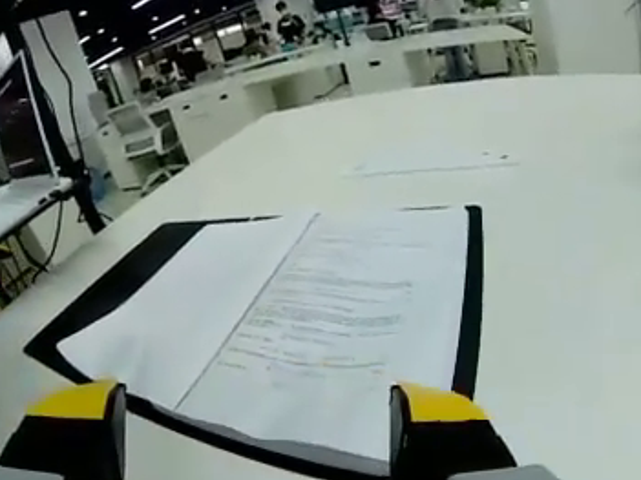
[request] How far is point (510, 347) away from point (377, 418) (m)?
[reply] 0.112 meters
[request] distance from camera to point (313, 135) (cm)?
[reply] 85.0 centimeters
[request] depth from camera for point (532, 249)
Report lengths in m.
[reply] 0.330 meters
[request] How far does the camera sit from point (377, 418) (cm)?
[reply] 21.6 centimeters
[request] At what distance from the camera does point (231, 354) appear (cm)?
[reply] 29.8 centimeters
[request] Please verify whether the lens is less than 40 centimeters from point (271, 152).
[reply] No
